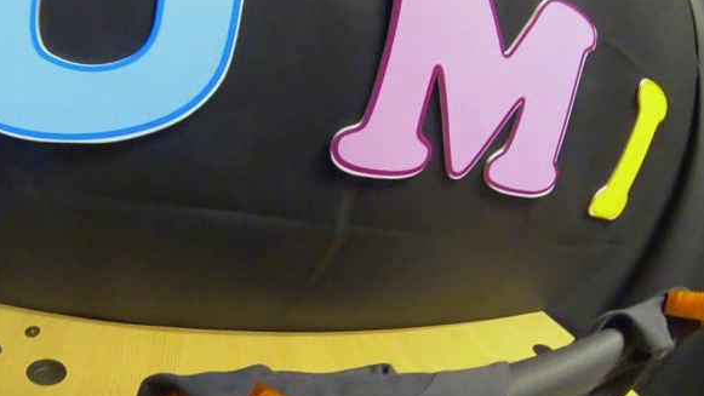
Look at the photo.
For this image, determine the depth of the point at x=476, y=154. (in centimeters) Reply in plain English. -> The depth at the point at x=476, y=154 is 44.0cm.
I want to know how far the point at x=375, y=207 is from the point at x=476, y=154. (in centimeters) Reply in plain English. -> From the point at x=375, y=207 to the point at x=476, y=154 it is 14.2cm.
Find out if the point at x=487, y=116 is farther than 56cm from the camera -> No
